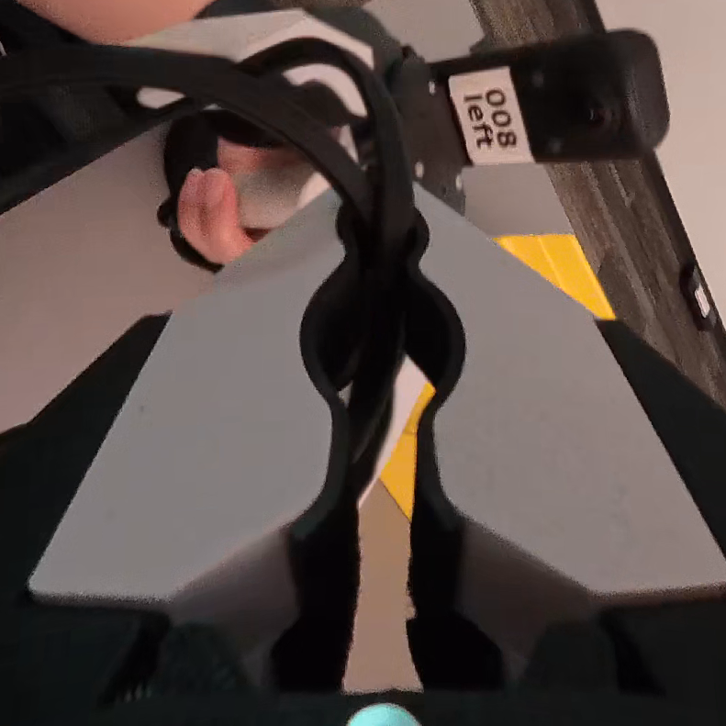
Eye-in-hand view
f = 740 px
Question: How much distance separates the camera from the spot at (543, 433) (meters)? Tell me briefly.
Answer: From where the picture was taken, the spot at (543, 433) is about 0.081 meters away.

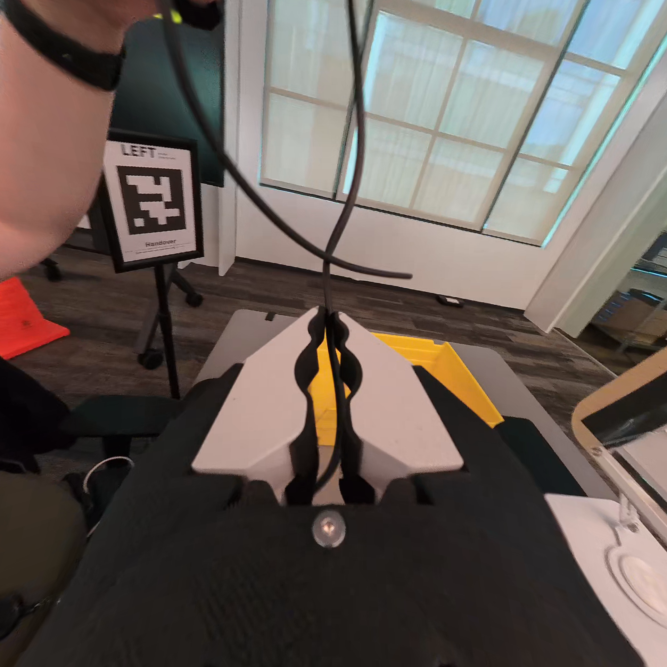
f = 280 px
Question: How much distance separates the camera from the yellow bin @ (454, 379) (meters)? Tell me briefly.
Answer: From where the picture was taken, the yellow bin @ (454, 379) is about 0.554 meters away.

